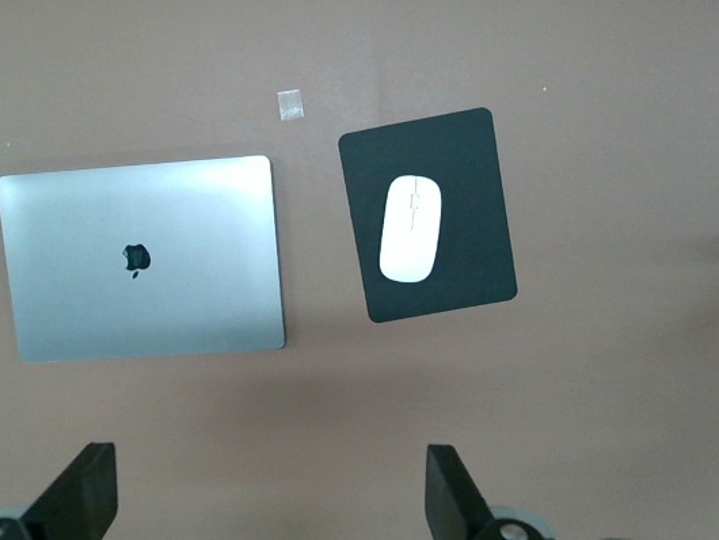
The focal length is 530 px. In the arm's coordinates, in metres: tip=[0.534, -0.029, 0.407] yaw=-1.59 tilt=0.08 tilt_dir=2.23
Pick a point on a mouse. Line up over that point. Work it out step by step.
Mouse: pixel (414, 201)
Spot straight below the gripper: (320, 262)
Gap right in the picture ≈ 0.102 m
Gap up in the picture ≈ 0.065 m
Picture right, in the arm's axes = (cos(yaw), sin(yaw)) = (cos(-1.59), sin(-1.59)) = (-0.019, -1.000)
Picture up, in the arm's axes = (-sin(yaw), cos(yaw)) = (1.000, -0.019)
Move = gap right × picture right + gap up × picture up = 0.102 × (-0.019, -1.000) + 0.065 × (1.000, -0.019) = (0.063, -0.103) m
New position = tip + move = (0.534, -0.029) + (0.063, -0.103) = (0.597, -0.132) m
Length of the move = √(0.063² + (-0.103)²) = 0.121 m
Lined up before moving (within 0.02 m)? 0.121 ≥ 0.02, so no
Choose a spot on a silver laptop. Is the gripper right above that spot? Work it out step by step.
Silver laptop: pixel (148, 259)
Spot straight below the gripper: (320, 262)
Gap right in the picture ≈ -0.186 m
Gap up in the picture ≈ 0.007 m
Picture right, in the arm's axes = (cos(yaw), sin(yaw)) = (cos(-1.59), sin(-1.59)) = (-0.019, -1.000)
Picture up, in the arm's axes = (-sin(yaw), cos(yaw)) = (1.000, -0.019)
Move = gap right × picture right + gap up × picture up = -0.186 × (-0.019, -1.000) + 0.007 × (1.000, -0.019) = (0.011, 0.186) m
New position = tip + move = (0.534, -0.029) + (0.011, 0.186) = (0.545, 0.157) m
Length of the move = √(0.011² + 0.186²) = 0.186 m
Lined up (within 0.02 m)? 0.186 ≥ 0.02, so no
